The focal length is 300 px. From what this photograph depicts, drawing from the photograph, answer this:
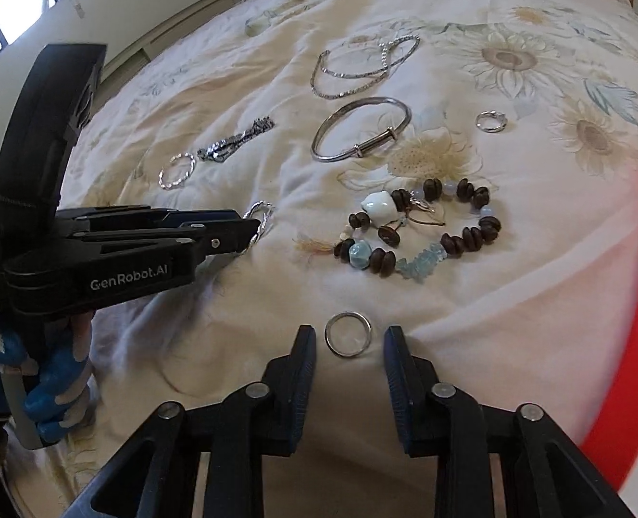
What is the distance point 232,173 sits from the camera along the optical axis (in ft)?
0.644

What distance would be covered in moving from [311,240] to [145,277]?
80mm

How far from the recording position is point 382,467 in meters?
0.088

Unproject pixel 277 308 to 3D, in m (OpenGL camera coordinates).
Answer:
(-0.019, -0.023, -0.136)

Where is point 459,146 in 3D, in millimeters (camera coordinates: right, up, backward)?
(77, 64, -144)

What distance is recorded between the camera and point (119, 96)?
0.581 metres

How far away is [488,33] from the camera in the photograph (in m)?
0.195

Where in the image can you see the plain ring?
(348, 333)

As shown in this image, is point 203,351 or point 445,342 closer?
point 445,342

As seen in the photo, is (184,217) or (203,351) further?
(184,217)

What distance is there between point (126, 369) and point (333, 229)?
0.475 ft

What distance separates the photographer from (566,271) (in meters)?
0.095

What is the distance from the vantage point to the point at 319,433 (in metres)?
0.103

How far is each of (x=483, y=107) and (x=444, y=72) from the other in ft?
0.162

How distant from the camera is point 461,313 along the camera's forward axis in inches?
4.21

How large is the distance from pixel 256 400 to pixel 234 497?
30 mm

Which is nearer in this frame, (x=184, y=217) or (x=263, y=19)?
(x=184, y=217)

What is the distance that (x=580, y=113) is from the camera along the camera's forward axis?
4.81 inches
